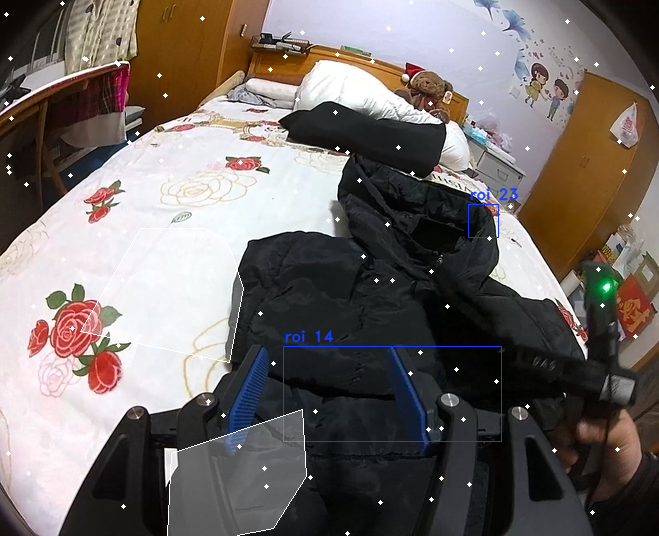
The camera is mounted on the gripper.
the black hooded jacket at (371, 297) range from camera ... 25.1 centimeters
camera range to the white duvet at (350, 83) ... 86.4 centimeters
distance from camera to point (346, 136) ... 69.9 centimeters
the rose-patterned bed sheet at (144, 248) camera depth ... 29.2 centimeters
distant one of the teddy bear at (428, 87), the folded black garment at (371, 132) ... The teddy bear
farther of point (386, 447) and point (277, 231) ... Point (277, 231)
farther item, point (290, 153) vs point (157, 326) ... Point (290, 153)
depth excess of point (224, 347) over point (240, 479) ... 10.3 centimeters
